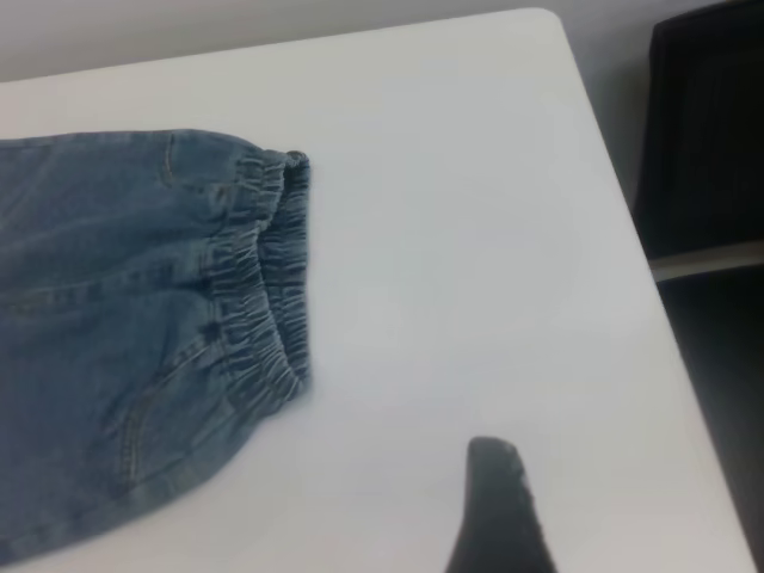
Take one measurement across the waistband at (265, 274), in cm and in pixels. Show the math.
True size ≈ 7.2 cm
Edge pixels: (207, 274), (305, 274)
Apparent size = 305 - 207 = 98 px
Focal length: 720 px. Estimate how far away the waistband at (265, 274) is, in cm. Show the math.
Depth = focal length * true size / apparent size = 720 * 7.2 / 98 = 52.9 cm
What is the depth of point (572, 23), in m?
0.799
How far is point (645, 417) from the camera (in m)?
0.442
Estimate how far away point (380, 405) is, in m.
0.465
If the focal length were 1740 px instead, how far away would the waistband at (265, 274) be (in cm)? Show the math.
Depth = focal length * true size / apparent size = 1740 * 7.2 / 98 = 127.8 cm
